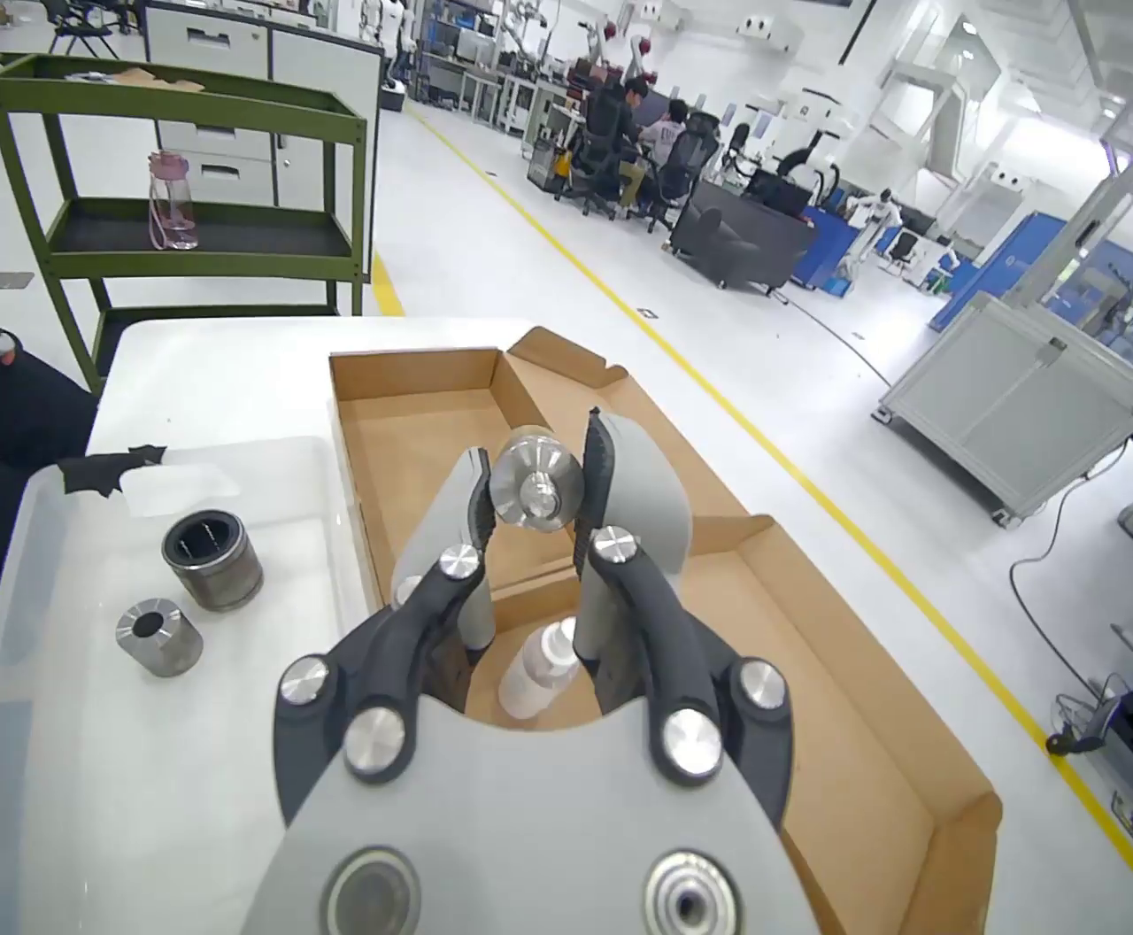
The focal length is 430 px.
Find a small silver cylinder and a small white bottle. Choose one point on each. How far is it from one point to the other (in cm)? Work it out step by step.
Small silver cylinder: at (222, 566), depth ≈ 29.2 cm
Small white bottle: at (544, 667), depth ≈ 26.1 cm
Gap in the image plane ≈ 23.4 cm
Depth gap = 29.2 − 26.1 = 3.1 cm
Total distance = √(gap in the image plane² + depth gap²) = √(23.4² + 3.1²) = 23.6 cm
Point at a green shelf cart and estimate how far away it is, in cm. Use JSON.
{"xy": [96, 242], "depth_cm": 86.8}
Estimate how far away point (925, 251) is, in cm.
465.3
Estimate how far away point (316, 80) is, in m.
1.280
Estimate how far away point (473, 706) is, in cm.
32.5
